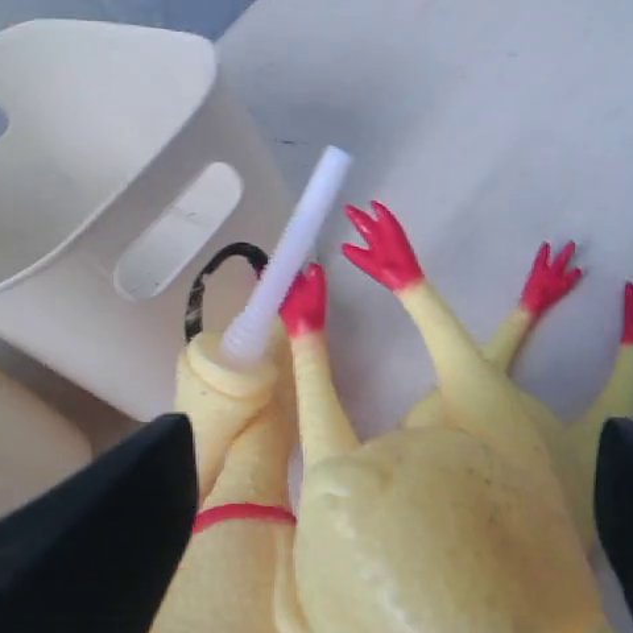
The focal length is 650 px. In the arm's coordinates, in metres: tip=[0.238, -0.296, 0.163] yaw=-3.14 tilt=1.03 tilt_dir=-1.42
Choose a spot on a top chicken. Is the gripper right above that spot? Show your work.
Top chicken: at (446, 475)
Spot straight below the gripper: (444, 537)
Gap right in the image ≈ 0.001 m
Gap up in the image ≈ 0.016 m
Image right, in the arm's axes = (cos(yaw), sin(yaw)) = (cos(-3.14), sin(-3.14)) = (-1.000, -0.002)
Image up, in the arm's axes = (-sin(yaw), cos(yaw)) = (0.002, -1.000)
Move = gap right × image right + gap up × image up = 0.001 × (-1.000, -0.002) + 0.016 × (0.002, -1.000) = (-0.001, -0.016) m
Goal = tip + move = (0.238, -0.296) + (-0.001, -0.016) = (0.237, -0.312) m
Distance to move = √((-0.001)² + (-0.016)²) = 0.016 m
Lined up (within 0.02 m)? 0.016 < 0.02, so yes
